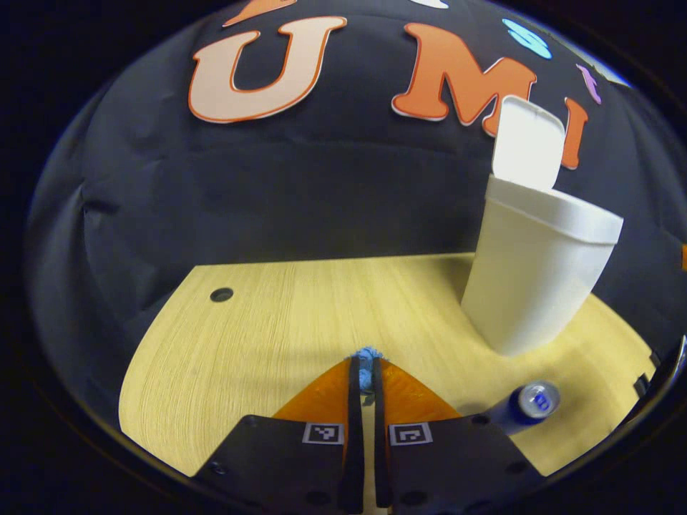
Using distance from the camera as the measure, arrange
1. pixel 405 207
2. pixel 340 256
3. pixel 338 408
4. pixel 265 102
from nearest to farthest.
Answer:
1. pixel 338 408
2. pixel 265 102
3. pixel 405 207
4. pixel 340 256

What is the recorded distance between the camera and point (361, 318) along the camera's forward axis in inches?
12.43

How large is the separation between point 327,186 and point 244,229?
17.8cm

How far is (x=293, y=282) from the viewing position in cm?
39.7

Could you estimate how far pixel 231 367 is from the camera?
0.228 m

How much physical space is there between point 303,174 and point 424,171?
0.620ft

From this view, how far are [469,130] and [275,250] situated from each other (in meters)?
0.424

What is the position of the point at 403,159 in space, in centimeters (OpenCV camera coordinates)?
(8.7, -16.7, 30.8)

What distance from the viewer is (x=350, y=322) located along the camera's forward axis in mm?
309

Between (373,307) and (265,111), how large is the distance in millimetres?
374

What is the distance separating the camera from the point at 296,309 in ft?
1.094

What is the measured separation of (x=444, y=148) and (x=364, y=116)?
136 mm

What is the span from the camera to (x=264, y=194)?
14.21 inches

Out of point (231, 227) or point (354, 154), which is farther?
point (231, 227)

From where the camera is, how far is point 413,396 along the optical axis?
74 mm

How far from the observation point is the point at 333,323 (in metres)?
0.307

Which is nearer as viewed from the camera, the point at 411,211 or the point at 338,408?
the point at 338,408

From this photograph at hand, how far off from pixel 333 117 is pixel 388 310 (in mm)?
330

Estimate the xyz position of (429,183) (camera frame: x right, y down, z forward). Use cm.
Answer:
(13.7, -13.7, 33.3)

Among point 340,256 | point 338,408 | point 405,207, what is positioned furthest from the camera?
point 340,256

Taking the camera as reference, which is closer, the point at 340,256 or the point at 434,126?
the point at 434,126

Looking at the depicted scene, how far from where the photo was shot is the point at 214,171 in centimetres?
32.0

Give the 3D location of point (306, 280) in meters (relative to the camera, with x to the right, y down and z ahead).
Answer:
(-0.066, 0.047, 0.404)
